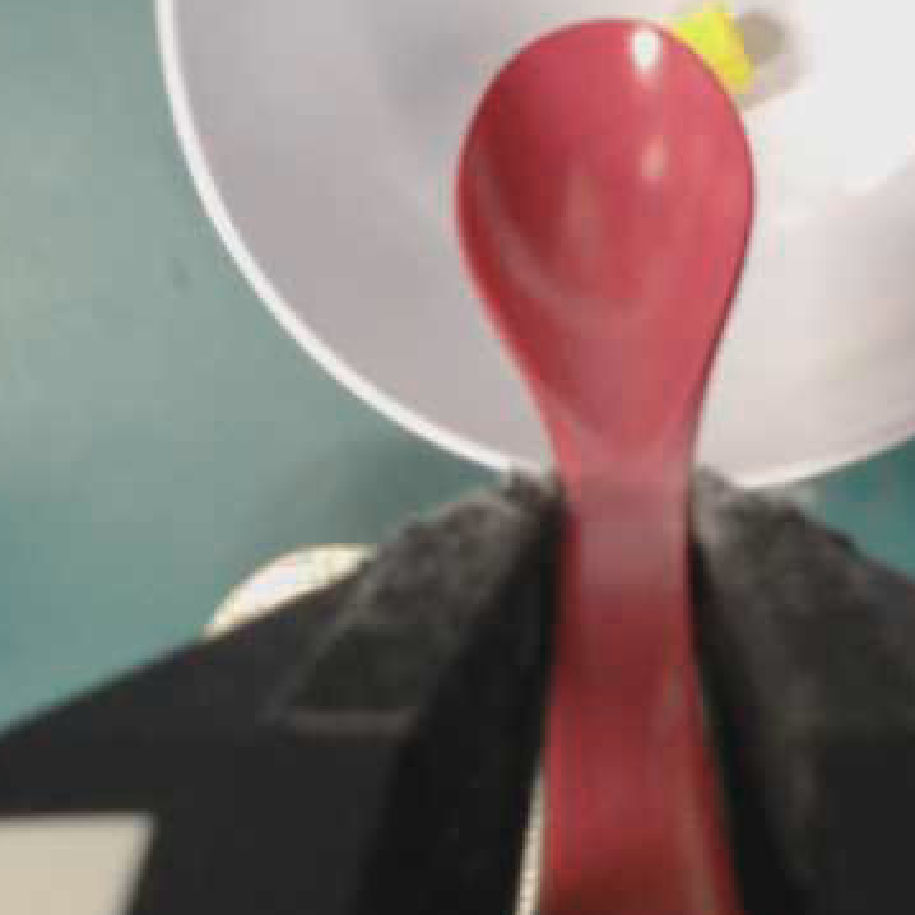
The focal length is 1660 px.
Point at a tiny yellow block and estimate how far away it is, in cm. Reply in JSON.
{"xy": [722, 36], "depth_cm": 25.9}
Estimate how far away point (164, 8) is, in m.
0.240
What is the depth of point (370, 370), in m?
0.233
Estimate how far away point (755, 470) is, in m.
0.221
